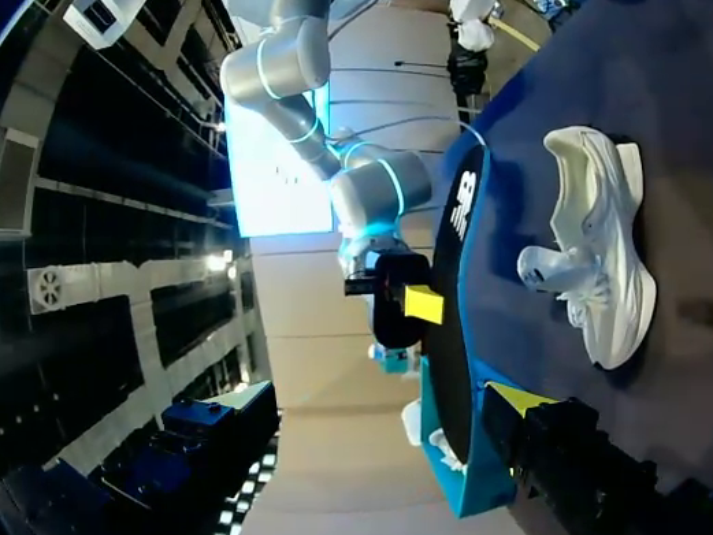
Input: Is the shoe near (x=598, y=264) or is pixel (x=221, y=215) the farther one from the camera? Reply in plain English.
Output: From the camera's viewpoint, the farther of the shoe near (x=598, y=264) and pixel (x=221, y=215) is pixel (x=221, y=215).
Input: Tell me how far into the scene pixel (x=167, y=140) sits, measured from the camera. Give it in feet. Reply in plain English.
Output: Relative to the camera, pixel (x=167, y=140) sits at a depth of 12.4 feet.
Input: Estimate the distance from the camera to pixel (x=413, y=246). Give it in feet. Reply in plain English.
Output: Relative to the camera, pixel (x=413, y=246) sits at a depth of 7.8 feet.
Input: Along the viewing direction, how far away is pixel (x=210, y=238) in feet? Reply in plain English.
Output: The distance from the camera to pixel (x=210, y=238) is 17.1 feet.
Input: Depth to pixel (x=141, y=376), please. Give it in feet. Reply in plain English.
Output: The z-distance from the camera to pixel (x=141, y=376) is 11.1 feet.
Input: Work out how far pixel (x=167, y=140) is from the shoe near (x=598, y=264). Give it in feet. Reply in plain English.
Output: The real-world distance between pixel (x=167, y=140) and the shoe near (x=598, y=264) is approximately 17.7 feet.
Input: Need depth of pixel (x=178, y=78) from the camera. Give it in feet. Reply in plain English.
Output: The distance between the camera and pixel (x=178, y=78) comes out to 11.4 feet.
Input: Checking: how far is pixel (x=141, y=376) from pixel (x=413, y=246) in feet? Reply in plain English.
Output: Taking depth into account, pixel (x=141, y=376) and pixel (x=413, y=246) are 14.6 feet apart.
